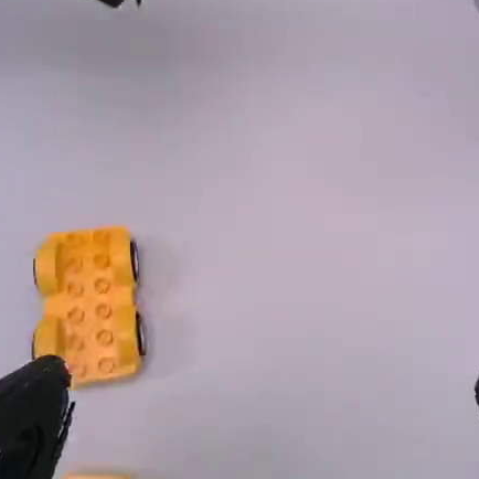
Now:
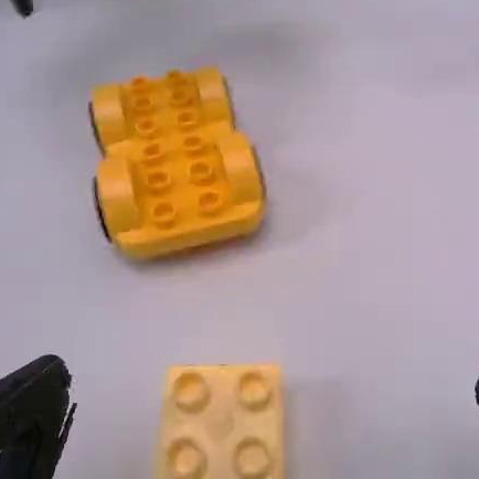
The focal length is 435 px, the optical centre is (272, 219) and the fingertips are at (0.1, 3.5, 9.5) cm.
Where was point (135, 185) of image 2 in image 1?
[59, 345]
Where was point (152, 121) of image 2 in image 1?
[77, 282]
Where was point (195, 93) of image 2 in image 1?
[110, 258]
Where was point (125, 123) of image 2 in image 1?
[57, 282]
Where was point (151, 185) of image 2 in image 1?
[71, 343]
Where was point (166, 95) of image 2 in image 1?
[89, 257]
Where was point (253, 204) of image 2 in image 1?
[131, 366]
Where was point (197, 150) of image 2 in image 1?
[103, 317]
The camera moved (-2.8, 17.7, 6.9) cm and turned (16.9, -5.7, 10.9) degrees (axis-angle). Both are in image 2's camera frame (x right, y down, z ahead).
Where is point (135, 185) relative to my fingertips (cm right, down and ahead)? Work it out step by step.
Match in image 1: (59, 345)
Lens distortion: small
Corrected for the turn = (59, 345) rotated by (-16.9, 5.7, -10.9) degrees = (125, 533)
Shift in y = 533 - 185 = 348 px
Pixels from centre = 533 - 219 = 314 px
Depth = (focal length · move down - pixels from centre · move ahead) / shift = (435 · 17.7 - 314 · 6.9) / 348 = (7699.5 - 2166.6) / 348 = 5532.9 / 348 = 15.9 cm
Right of the camera = (x - centre x) · depth / focal length = (135 - 272) · 15.9 / 435 = -5.0 cm
Down from the camera = (y - centre y) · depth / focal length = (185 - 219) · 15.9 / 435 = -1.2 cm
Offset = (right, down, depth) - fingertips = (-5.0, -1.2, 15.9) - (0.1, 3.5, 9.5) = (-5.1, -4.7, 6.4) cm
Between the fingers? no
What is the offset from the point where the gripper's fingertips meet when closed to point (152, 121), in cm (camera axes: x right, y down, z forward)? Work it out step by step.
Match in image 1: (77, 282)
Lens distortion: small
Corrected for the turn = (77, 282) rotated by (-16.9, 5.7, -10.9) degrees = (139, 453)
Shift in y = 453 - 121 = 332 px
Pixels from centre = 453 - 219 = 234 px
Depth = (focal length · move down - pixels from centre · move ahead) / shift = (435 · 17.7 - 234 · 6.9) / 332 = (7699.5 - 1614.6) / 332 = 6084.9 / 332 = 18.3 cm
Right of the camera = (x - centre x) · depth / focal length = (152 - 272) · 18.3 / 435 = -5.0 cm
Down from the camera = (y - centre y) · depth / focal length = (121 - 219) · 18.3 / 435 = -4.1 cm
Offset = (right, down, depth) - fingertips = (-5.0, -4.1, 18.3) - (0.1, 3.5, 9.5) = (-5.1, -7.6, 8.8) cm
Between the fingers? no
